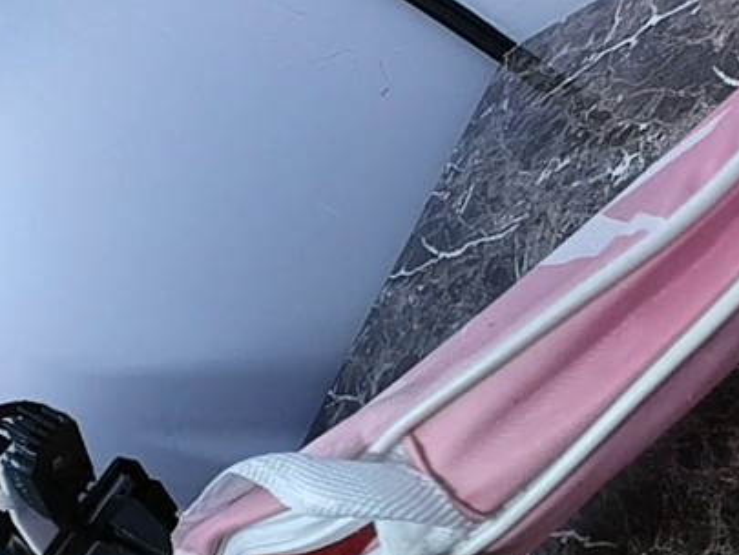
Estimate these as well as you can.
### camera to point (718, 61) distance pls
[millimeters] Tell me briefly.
350 mm.

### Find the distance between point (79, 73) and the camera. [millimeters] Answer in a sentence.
Point (79, 73) sits about 713 mm away.

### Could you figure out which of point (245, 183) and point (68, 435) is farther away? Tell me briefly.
Farther: point (245, 183)

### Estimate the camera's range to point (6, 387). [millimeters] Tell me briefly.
Somewhere near 697 mm.

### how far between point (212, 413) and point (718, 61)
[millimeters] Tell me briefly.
Looks like 673 mm.

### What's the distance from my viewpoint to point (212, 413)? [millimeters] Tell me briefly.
Estimated at 765 mm.

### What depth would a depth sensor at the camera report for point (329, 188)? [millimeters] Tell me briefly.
804 mm from the camera.

